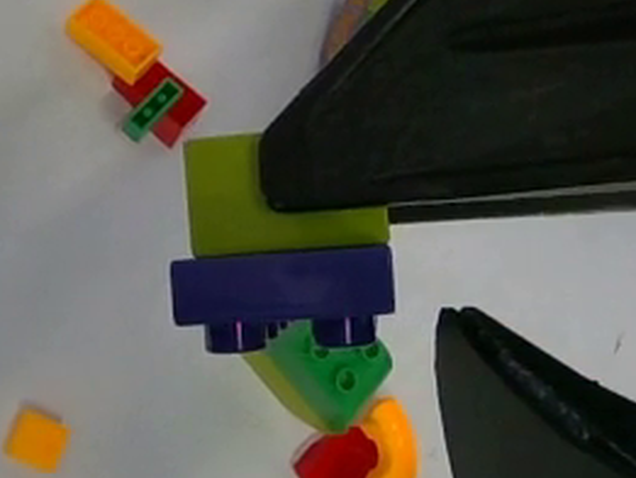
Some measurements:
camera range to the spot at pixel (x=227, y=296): 0.144 m.
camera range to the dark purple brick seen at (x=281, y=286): 0.143 m.
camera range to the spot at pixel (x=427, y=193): 0.142 m.
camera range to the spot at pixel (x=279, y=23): 0.394 m.
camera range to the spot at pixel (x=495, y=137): 0.141 m.
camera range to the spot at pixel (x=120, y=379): 0.340 m.
